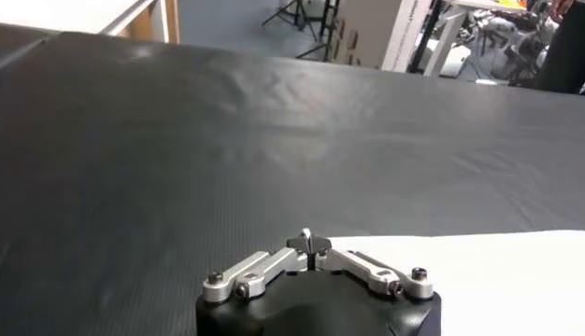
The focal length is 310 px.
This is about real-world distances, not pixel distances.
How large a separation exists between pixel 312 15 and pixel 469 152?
3.309 meters

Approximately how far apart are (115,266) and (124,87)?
0.767ft

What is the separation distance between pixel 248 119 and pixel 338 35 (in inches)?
63.01

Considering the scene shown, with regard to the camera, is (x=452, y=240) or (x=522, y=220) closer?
(x=452, y=240)

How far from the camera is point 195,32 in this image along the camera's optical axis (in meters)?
2.619

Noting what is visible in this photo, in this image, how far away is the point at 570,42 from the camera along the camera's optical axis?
1.074 meters

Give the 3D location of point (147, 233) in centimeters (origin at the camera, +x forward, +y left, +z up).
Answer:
(21.7, 10.3, -4.7)

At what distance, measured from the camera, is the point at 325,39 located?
9.589 feet

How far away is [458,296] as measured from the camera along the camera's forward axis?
210 mm

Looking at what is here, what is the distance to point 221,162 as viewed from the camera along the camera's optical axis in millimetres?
283

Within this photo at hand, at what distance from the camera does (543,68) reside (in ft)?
3.929

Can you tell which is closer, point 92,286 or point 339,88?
point 92,286

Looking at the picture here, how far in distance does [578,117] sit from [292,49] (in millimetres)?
2416

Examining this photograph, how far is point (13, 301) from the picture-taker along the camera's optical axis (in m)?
0.173

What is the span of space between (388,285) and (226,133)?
0.220m

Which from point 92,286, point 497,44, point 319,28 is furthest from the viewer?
point 497,44

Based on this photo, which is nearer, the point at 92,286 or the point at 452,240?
the point at 92,286

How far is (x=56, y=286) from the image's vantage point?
0.598 feet

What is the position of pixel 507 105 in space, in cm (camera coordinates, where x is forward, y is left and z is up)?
(47.6, -34.0, 9.9)

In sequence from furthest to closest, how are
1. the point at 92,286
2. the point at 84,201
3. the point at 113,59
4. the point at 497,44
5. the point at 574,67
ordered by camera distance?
the point at 497,44, the point at 574,67, the point at 113,59, the point at 84,201, the point at 92,286

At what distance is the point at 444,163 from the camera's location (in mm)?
333

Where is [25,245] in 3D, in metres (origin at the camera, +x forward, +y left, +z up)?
(0.198, 0.172, -0.050)

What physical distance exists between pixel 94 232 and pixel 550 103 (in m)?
0.664
